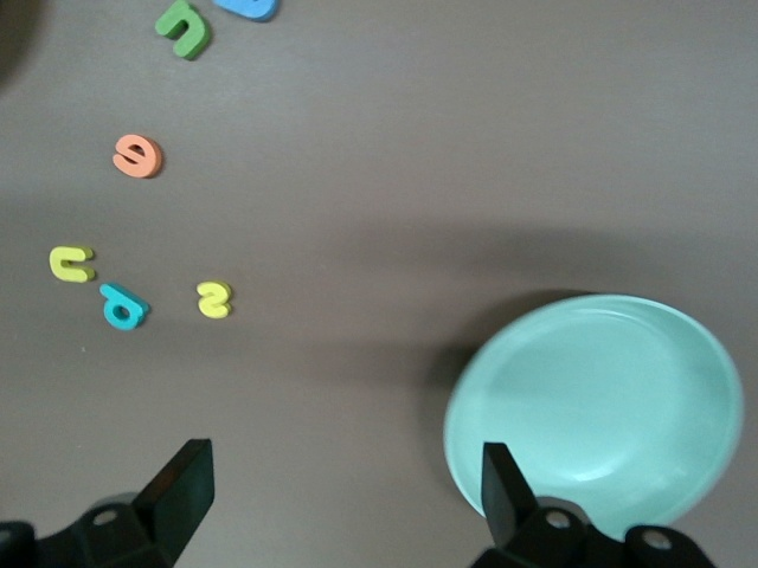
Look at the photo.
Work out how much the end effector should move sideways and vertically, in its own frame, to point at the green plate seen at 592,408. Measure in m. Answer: 0.166 to the right and 0.050 down
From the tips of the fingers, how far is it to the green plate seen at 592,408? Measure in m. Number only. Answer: 0.238
